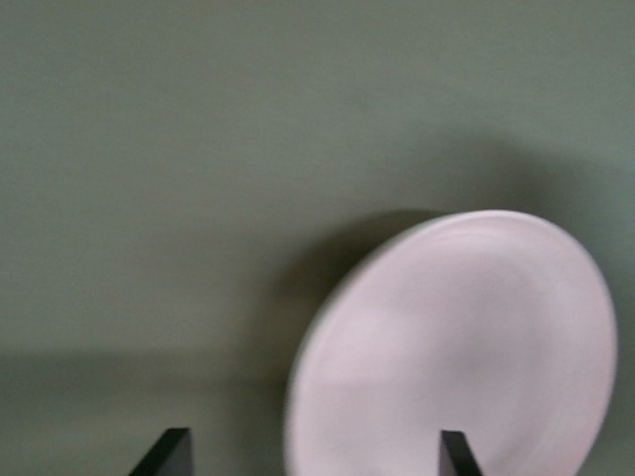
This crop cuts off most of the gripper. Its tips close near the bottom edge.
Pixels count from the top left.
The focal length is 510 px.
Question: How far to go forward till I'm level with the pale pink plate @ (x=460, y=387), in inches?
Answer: Approximately 3.9 inches.

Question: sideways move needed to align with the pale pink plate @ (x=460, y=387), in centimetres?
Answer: For the pale pink plate @ (x=460, y=387): 6.9 centimetres to the right.

